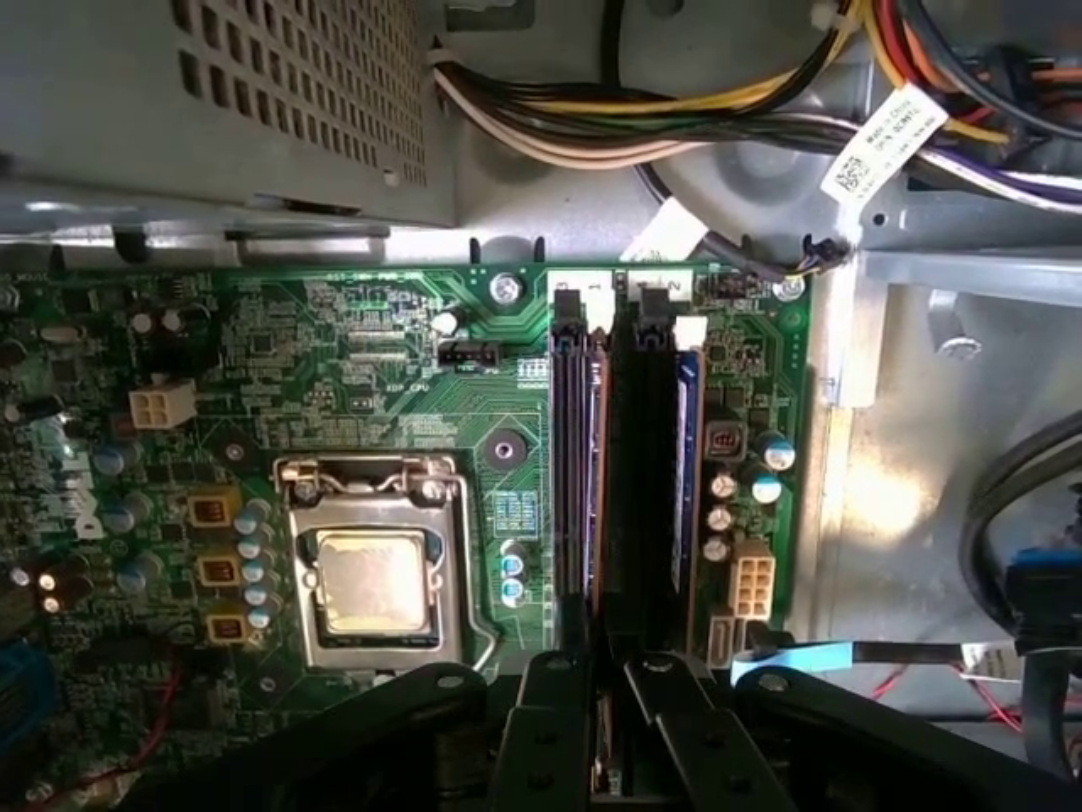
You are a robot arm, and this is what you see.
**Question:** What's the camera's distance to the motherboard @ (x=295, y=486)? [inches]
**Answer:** 7.3

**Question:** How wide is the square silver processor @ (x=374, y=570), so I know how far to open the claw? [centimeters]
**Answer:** 3.1

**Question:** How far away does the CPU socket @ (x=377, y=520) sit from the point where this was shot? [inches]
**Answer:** 7.3

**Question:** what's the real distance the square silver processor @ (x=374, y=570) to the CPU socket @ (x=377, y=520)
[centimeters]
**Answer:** 1.5

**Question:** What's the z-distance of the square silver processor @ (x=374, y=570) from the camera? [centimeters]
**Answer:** 18.8

